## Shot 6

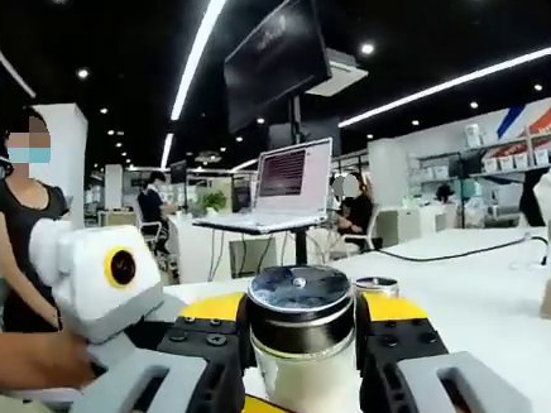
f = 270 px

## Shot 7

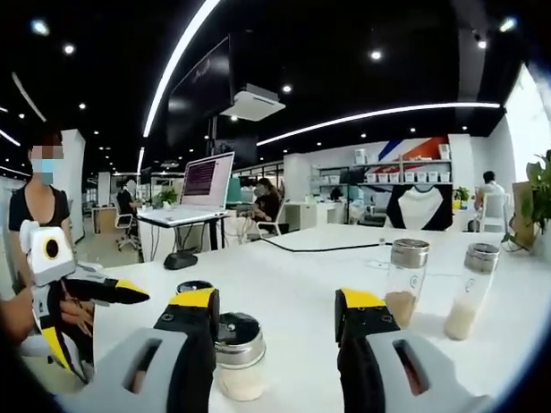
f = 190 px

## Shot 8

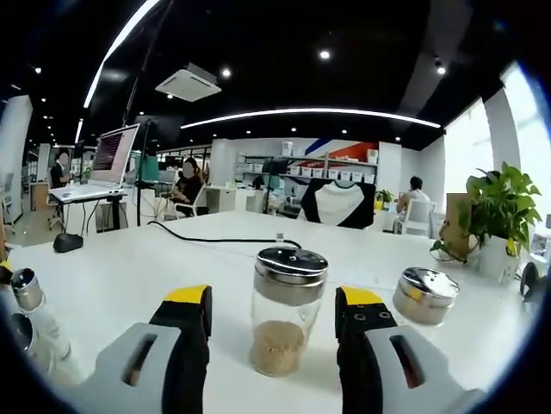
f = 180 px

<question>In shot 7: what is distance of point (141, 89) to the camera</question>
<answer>About 220cm.</answer>
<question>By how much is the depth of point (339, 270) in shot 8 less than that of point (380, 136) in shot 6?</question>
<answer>516cm.</answer>
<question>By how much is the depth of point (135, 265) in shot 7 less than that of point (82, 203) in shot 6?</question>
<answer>374cm.</answer>
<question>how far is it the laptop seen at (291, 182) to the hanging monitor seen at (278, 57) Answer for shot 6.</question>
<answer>About 42cm.</answer>
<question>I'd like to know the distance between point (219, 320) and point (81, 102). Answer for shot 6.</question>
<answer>About 563cm.</answer>
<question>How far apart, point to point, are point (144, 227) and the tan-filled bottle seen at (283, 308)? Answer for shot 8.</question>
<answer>About 59cm.</answer>
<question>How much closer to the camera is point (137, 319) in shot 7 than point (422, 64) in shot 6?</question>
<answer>296cm.</answer>
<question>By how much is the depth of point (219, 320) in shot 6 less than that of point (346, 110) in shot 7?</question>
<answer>357cm.</answer>
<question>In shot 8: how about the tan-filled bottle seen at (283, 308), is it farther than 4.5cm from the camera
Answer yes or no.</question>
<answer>Yes.</answer>
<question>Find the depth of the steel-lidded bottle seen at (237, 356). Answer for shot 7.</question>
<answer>About 9cm.</answer>
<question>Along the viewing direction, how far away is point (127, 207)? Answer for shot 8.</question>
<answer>About 148cm.</answer>
